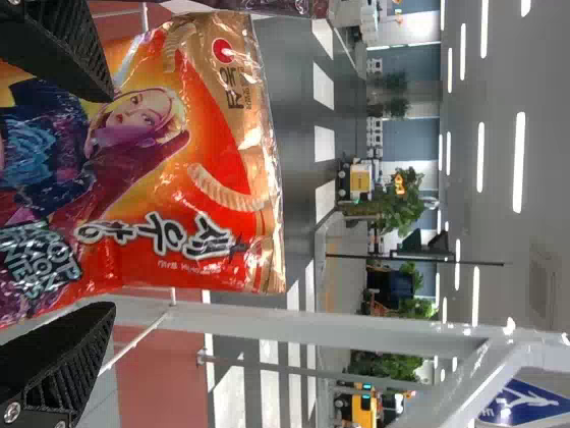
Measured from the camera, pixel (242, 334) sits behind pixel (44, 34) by 0.155 metres.
